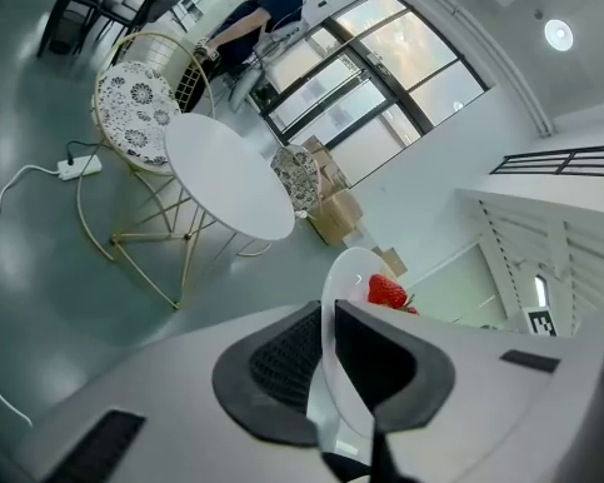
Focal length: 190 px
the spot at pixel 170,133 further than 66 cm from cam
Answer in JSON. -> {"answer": false}
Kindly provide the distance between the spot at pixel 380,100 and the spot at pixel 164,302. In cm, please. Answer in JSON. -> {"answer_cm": 433.4}
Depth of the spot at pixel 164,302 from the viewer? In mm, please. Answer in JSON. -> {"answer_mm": 763}
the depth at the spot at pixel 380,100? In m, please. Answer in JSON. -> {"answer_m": 2.931}
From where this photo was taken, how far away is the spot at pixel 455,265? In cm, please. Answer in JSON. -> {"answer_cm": 321.9}
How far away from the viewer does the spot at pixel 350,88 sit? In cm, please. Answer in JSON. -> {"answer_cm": 302.6}
